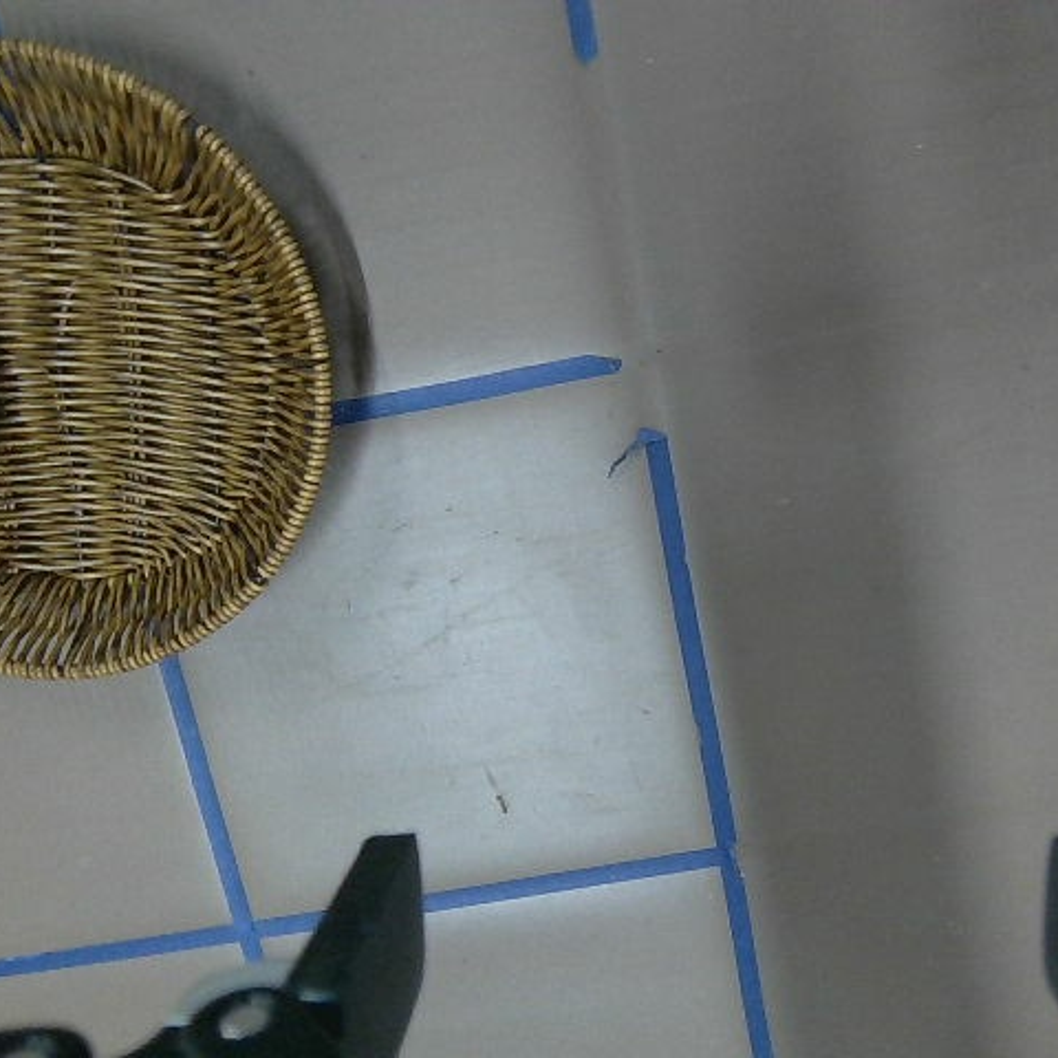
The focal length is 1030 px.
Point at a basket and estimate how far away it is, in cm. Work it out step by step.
Pixel: (117, 353)
Edge pixels: (125, 73), (125, 671)
Apparent span = 671 - 73 = 598 px
True span ≈ 23.5 cm
Distance from the camera = focal length × true span / apparent span = 1030 × 23.5 / 598 = 40.5 cm
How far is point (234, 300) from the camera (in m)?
0.43
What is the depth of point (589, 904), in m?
0.49
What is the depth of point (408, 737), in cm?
47.9
